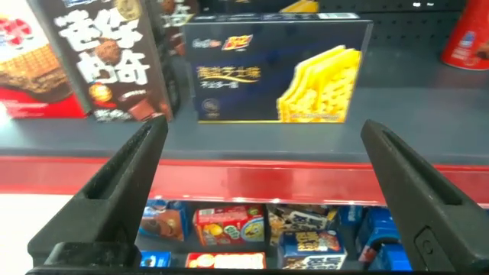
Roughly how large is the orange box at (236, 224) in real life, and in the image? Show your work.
True size ~ 15.3 cm
Opposite edges: (195, 228), (263, 222)
Size in pixels = sqrt((263 - 195)**2 + (228 - 222)**2) = 68 px
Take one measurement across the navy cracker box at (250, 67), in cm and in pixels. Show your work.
True size ~ 16.3 cm
Opposite edges: (188, 67), (359, 67)
Size in pixels = 359 - 188 = 171 px
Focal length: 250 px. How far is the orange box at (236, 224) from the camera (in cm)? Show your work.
Distance from the camera = focal length * true size / size in pixels = 250 * 15.3 / 68 = 56.2 cm
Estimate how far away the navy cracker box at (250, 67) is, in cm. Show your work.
Distance from the camera = focal length * true size / size in pixels = 250 * 16.3 / 171 = 23.8 cm
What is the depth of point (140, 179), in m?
0.096
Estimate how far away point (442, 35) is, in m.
0.431
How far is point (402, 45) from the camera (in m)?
0.437
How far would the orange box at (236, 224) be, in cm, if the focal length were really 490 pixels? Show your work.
Distance from the camera = focal length * true size / size in pixels = 490 * 15.3 / 68 = 110.2 cm
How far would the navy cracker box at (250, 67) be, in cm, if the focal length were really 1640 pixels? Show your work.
Distance from the camera = focal length * true size / size in pixels = 1640 * 16.3 / 171 = 156.3 cm
